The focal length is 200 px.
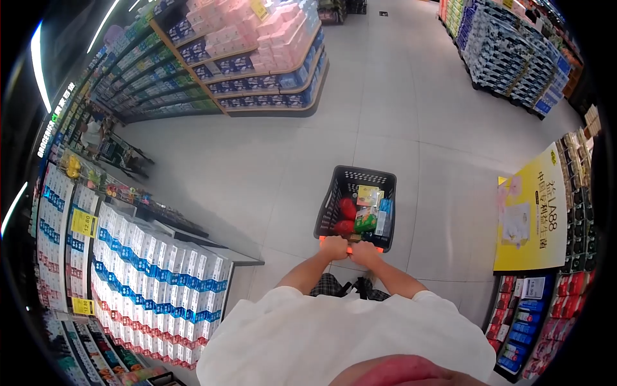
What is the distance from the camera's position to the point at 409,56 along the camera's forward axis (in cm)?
169.6

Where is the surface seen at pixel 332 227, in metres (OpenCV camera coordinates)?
(0.193, 0.298, 1.263)

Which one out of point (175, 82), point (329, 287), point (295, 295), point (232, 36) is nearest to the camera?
point (295, 295)

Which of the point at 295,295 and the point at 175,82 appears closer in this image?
the point at 295,295

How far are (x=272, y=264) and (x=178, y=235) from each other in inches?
30.88

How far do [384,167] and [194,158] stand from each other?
206.8cm

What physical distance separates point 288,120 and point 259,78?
2.097 feet

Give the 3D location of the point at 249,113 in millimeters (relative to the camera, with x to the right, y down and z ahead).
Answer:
(-618, -784, 2136)

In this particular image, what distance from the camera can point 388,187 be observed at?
45.85 inches

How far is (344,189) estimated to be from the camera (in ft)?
4.499

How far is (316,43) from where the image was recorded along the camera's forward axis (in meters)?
1.589

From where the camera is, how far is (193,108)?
239.7 centimetres

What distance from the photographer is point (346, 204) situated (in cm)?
121.9

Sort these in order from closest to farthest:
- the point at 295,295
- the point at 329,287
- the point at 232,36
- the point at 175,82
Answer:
1. the point at 295,295
2. the point at 329,287
3. the point at 232,36
4. the point at 175,82

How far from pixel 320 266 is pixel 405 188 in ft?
4.122

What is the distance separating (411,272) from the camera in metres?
1.202

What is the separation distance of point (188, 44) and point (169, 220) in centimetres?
153.1

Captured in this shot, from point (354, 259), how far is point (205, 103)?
2479 millimetres

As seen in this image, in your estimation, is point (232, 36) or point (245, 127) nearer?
point (232, 36)

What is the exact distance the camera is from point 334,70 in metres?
2.059

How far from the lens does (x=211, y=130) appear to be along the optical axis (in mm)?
2139

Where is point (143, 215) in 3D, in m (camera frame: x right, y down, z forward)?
(-1.153, 0.245, 1.079)
